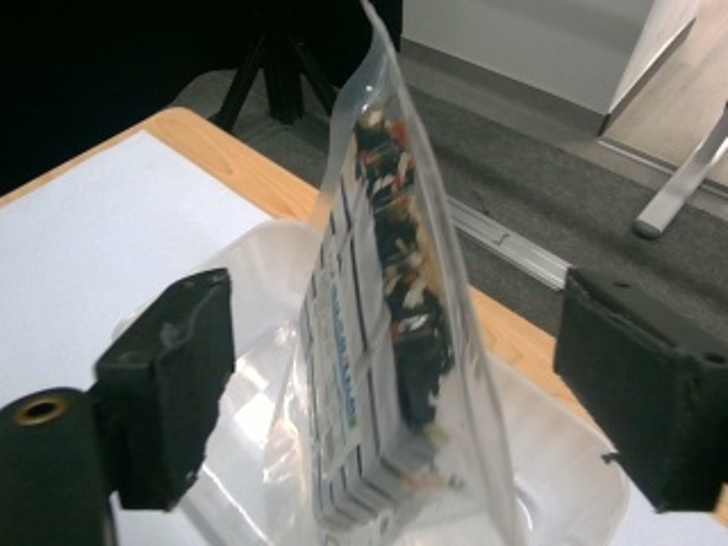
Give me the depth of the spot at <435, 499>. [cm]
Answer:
~14.8 cm
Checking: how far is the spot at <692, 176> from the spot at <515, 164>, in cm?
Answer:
~47.1 cm
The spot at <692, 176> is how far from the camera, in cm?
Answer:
~137.0 cm
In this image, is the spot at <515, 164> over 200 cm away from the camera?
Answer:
no
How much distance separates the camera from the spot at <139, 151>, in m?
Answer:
~0.488 m
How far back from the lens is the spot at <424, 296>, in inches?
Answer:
~5.6 in
